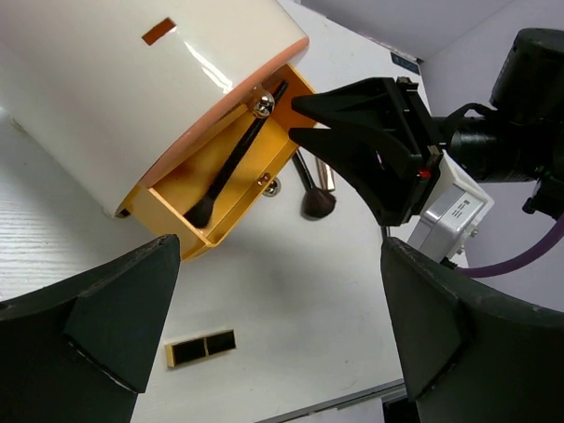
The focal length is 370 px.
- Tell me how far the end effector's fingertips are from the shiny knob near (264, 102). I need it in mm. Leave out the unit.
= 174
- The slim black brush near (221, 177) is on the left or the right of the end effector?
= left
